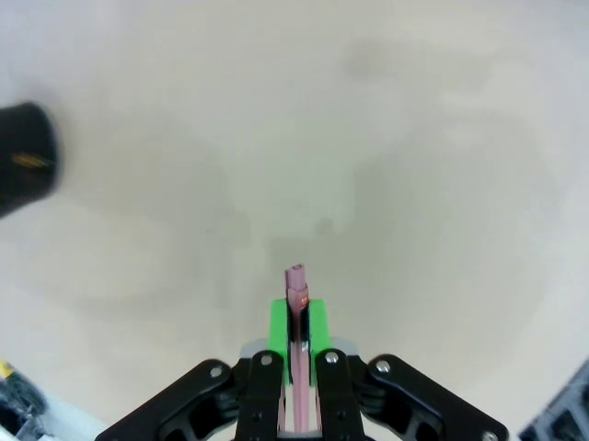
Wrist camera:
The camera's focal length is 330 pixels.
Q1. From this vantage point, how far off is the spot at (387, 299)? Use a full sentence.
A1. Along the camera's viewing axis, the spot at (387, 299) is 8.5 inches out.

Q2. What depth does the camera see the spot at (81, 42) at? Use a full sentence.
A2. The camera is separated from the spot at (81, 42) by 6.4 inches.

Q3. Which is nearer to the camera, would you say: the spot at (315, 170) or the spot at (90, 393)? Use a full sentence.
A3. The nearer to the camera, of the spot at (315, 170) and the spot at (90, 393), is the spot at (315, 170).

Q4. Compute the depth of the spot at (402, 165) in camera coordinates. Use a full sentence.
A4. The camera is separated from the spot at (402, 165) by 7.1 inches.

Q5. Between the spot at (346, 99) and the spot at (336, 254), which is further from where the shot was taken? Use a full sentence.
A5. Seen from the camera, of the spot at (336, 254) and the spot at (346, 99) the further one is the spot at (336, 254).

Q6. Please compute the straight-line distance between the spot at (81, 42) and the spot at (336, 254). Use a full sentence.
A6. The segment joining the spot at (81, 42) and the spot at (336, 254) has a length of 8.7 inches.

